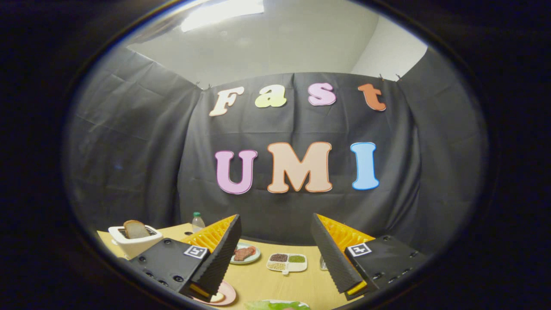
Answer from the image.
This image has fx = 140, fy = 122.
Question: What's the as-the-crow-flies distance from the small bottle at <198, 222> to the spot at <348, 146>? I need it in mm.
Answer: About 890 millimetres, straight-line.

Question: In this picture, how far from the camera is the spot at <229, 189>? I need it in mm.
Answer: It's about 808 millimetres away.

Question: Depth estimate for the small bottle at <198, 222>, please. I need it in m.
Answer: Roughly 0.477 metres.

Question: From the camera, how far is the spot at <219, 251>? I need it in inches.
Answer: 2.8 inches.

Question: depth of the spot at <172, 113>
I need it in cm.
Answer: It's roughly 78.8 centimetres from the lens.

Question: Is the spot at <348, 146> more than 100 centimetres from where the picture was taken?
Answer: no

